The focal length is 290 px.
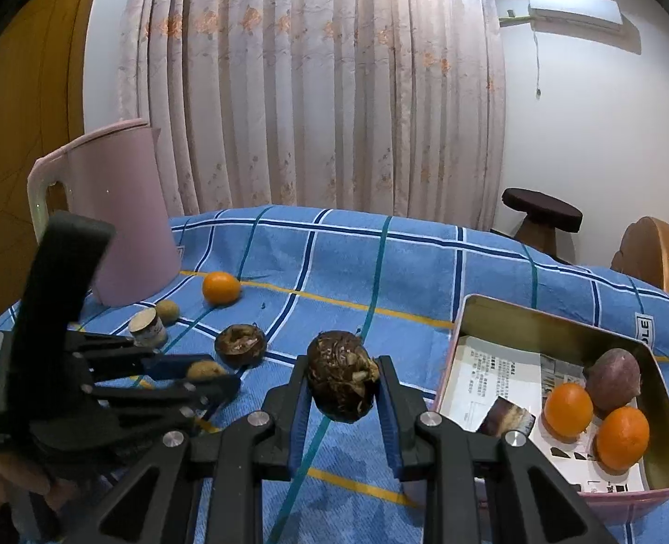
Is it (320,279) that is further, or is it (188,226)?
(188,226)

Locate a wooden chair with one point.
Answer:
[658,259]

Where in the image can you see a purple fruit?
[614,379]

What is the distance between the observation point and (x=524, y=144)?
1767mm

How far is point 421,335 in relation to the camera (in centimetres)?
23.2

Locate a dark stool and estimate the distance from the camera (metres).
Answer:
[542,208], 1.386 metres

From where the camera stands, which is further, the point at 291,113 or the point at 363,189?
the point at 363,189

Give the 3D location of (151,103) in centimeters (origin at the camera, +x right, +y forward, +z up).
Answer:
(-55.4, 61.6, 52.1)

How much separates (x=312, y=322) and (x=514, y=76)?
2.572 m

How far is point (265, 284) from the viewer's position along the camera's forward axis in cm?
29.7

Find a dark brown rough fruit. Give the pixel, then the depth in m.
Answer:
(343, 382), 0.097 m

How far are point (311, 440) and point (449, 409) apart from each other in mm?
93

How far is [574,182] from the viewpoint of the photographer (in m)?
1.544

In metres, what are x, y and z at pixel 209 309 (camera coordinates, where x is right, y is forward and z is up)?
(-0.130, 0.272, -0.037)

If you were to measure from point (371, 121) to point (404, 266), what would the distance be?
1104 mm

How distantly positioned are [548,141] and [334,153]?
1833 millimetres

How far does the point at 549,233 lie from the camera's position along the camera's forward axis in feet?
4.886

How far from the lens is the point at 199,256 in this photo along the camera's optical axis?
0.360m

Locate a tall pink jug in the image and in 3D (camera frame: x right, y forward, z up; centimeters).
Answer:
(120,222), at (-24.1, 25.1, 6.0)

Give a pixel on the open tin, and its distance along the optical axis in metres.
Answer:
(477, 305), 0.204 metres

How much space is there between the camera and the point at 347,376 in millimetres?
98

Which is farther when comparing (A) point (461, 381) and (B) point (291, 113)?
(B) point (291, 113)

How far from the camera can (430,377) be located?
194 mm
